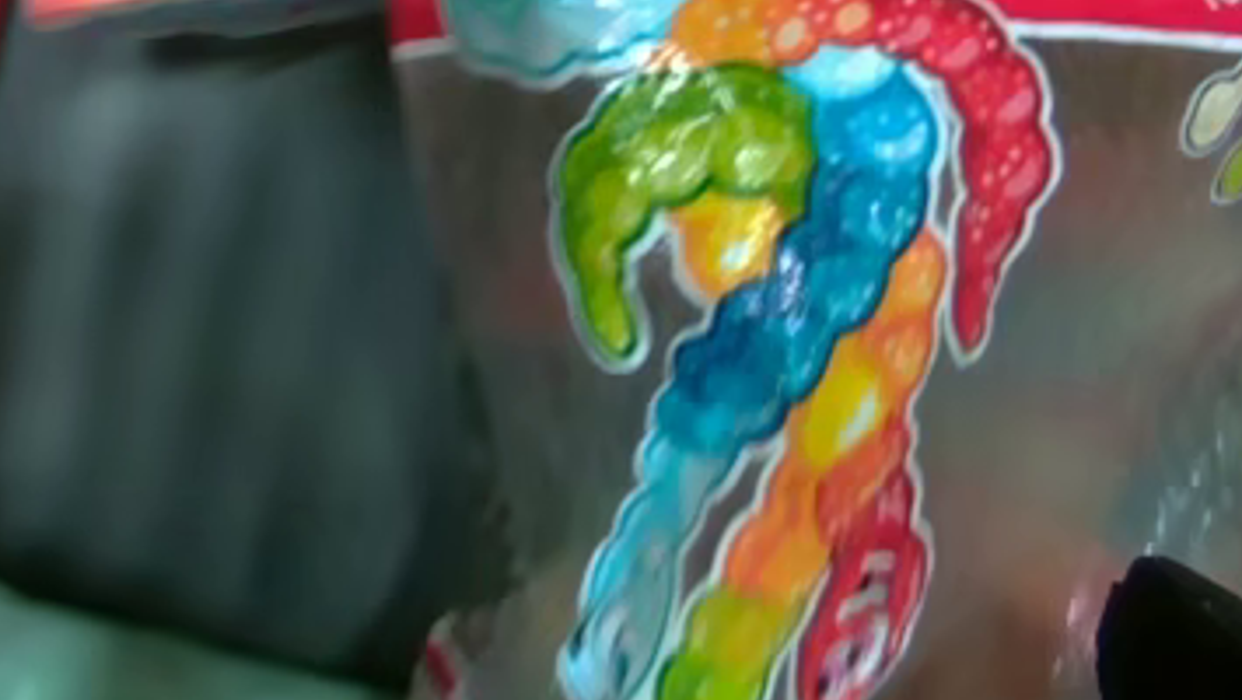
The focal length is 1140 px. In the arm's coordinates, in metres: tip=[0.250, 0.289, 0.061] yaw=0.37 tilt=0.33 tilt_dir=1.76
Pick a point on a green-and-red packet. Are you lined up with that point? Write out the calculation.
Green-and-red packet: pixel (995, 85)
Spot straight below the gripper: (530, 624)
Error right in the picture ≈ 0.036 m
Error up in the picture ≈ 0.045 m
Picture right, in the arm's axes = (cos(yaw), sin(yaw)) = (cos(0.37), sin(0.37)) = (0.932, 0.362)
Picture up, in the arm's axes = (-sin(yaw), cos(yaw)) = (-0.362, 0.932)
Move = error right × picture right + error up × picture up = 0.036 × (0.932, 0.362) + 0.045 × (-0.362, 0.932) = (0.017, 0.055) m
Goal = tip + move = (0.250, 0.289) + (0.017, 0.055) = (0.267, 0.344) m
Distance to move = √(0.017² + 0.055²) = 0.058 m
Lined up (within 0.02 m)? 0.058 ≥ 0.02, so no
